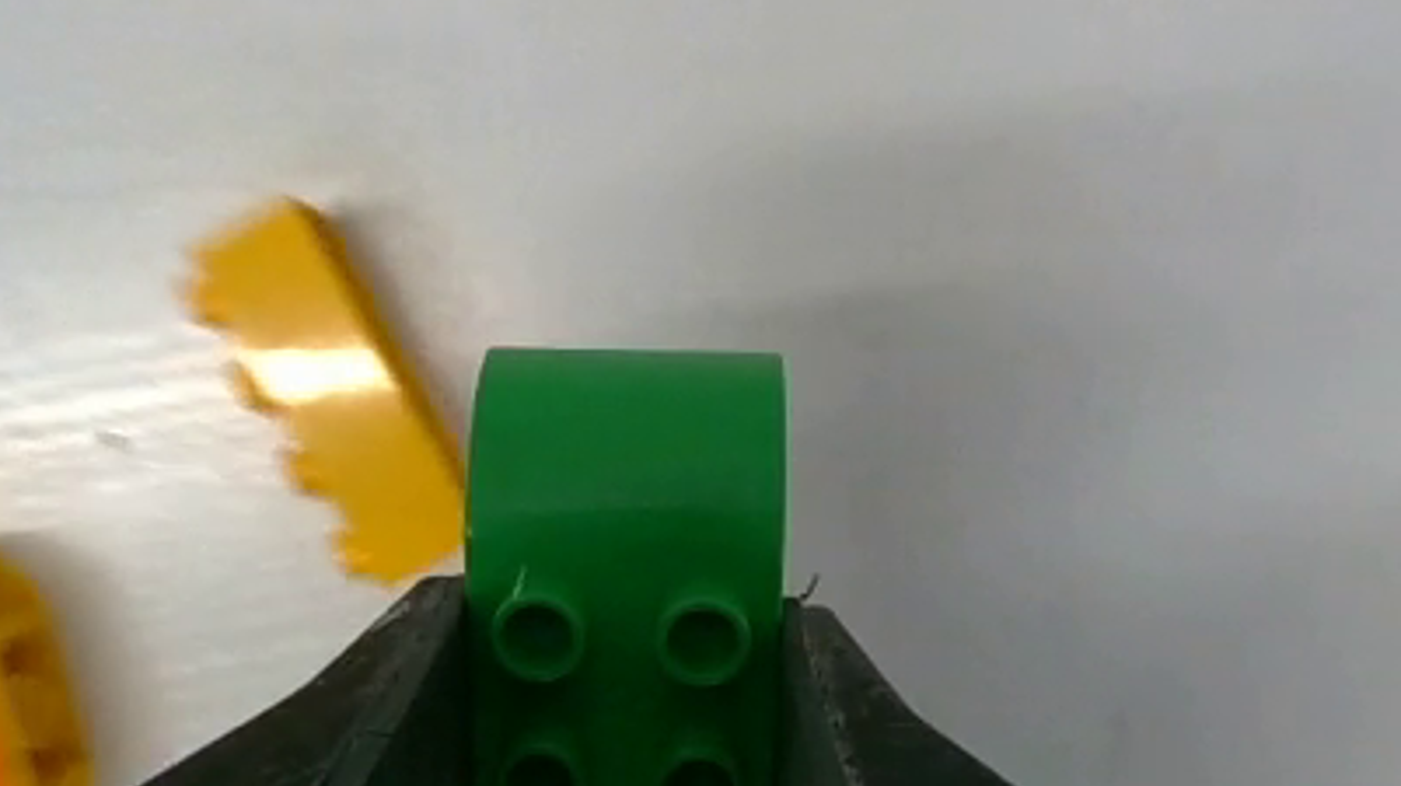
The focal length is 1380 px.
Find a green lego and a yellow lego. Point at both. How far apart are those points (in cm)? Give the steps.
Green lego: at (623, 480), depth ≈ 14.6 cm
Yellow lego: at (319, 365), depth ≈ 21.9 cm
Gap across the image ≈ 5.5 cm
Depth gap = 21.9 - 14.6 = 7.3 cm
Total distance = sqrt(gap across the image^2 + depth gap^2) = sqrt(5.5^2 + 7.3^2) = 9.1 cm
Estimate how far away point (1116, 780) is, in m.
0.271
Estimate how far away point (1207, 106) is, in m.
0.259
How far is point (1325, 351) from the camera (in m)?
0.266
